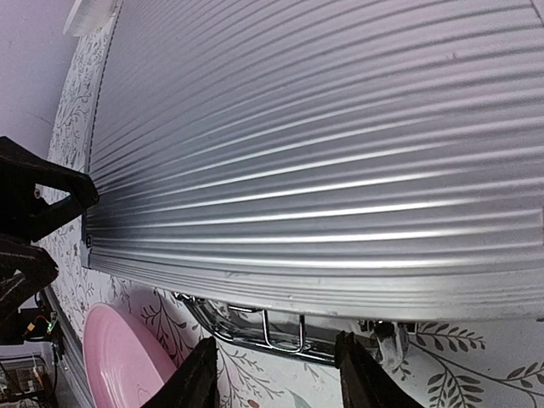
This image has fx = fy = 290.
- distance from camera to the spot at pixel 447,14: 4.1 centimeters
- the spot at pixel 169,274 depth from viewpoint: 8.2 centimeters
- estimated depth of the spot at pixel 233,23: 7.6 centimeters
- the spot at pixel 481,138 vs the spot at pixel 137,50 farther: the spot at pixel 137,50
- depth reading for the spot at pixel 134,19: 12.7 centimeters
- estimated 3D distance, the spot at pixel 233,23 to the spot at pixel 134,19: 9.6 centimeters
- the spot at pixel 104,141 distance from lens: 12.6 centimeters
